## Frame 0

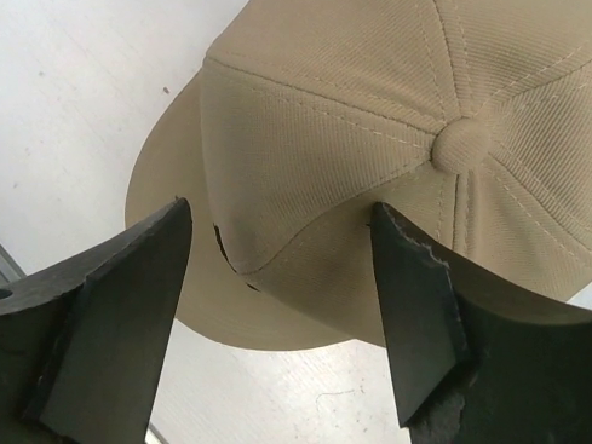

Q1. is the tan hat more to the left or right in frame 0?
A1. right

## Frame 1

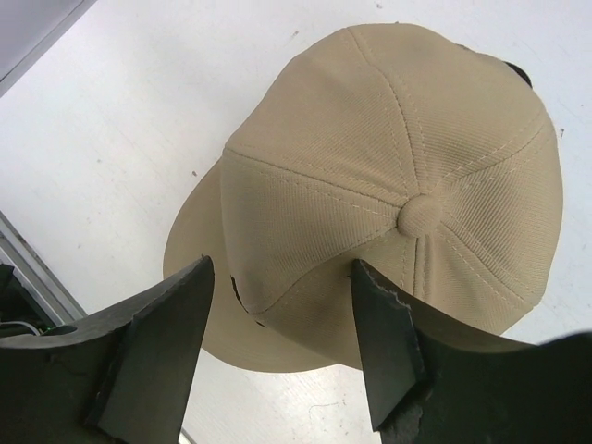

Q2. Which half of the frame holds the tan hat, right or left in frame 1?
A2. right

